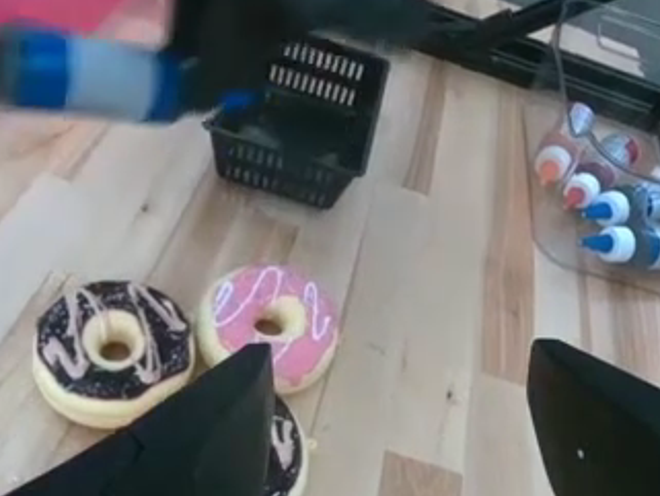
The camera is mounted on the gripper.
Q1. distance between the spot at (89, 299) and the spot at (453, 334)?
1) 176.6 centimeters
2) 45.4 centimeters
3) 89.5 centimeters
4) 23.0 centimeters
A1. 4

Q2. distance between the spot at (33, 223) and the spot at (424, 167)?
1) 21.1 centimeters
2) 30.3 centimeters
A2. 2

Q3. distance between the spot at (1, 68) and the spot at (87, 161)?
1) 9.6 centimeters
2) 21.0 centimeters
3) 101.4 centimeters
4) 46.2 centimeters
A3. 2

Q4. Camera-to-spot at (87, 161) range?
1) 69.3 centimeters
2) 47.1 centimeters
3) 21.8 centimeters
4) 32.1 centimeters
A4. 2

